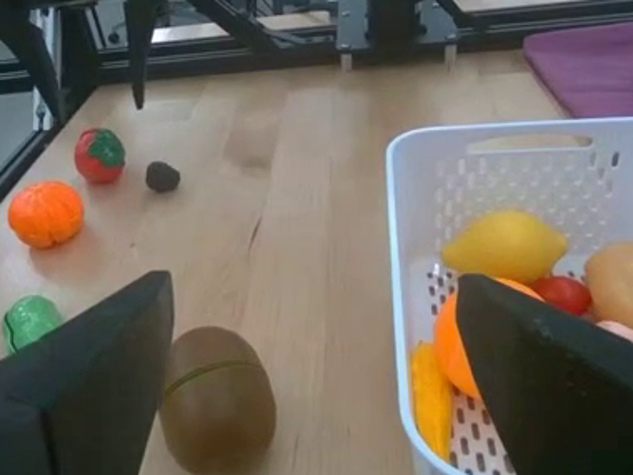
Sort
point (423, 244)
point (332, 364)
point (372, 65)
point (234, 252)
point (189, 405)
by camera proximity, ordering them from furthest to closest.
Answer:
point (372, 65), point (234, 252), point (423, 244), point (332, 364), point (189, 405)

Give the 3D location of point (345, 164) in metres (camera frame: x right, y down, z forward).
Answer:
(0.022, -0.059, 0.433)

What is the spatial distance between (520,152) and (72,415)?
278 millimetres

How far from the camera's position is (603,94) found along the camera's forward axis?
1.546 feet

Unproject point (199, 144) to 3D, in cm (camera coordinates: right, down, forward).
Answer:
(-10.6, -8.4, 47.8)

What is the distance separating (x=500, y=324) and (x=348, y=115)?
41.6 cm

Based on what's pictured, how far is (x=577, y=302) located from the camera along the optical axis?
0.278 meters

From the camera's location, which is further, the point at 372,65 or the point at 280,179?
the point at 372,65

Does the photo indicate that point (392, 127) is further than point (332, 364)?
Yes

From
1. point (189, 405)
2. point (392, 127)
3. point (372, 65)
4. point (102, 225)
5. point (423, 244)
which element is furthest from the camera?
point (372, 65)

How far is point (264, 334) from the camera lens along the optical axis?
307 mm

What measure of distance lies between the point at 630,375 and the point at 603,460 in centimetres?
1.3

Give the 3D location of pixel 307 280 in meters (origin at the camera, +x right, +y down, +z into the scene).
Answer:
(-0.007, 0.026, 0.338)

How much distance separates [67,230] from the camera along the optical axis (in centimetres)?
37.6

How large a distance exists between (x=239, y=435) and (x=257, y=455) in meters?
0.017

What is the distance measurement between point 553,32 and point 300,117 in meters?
0.273

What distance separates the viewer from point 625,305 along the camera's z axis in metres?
0.265

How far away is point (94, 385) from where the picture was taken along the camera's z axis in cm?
7.0

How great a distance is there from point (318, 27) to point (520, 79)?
23.6 centimetres

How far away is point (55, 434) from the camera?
6.1 cm

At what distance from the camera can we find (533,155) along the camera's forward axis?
0.975 feet

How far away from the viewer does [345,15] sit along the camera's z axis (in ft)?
1.953

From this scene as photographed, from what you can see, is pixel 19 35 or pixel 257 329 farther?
pixel 19 35
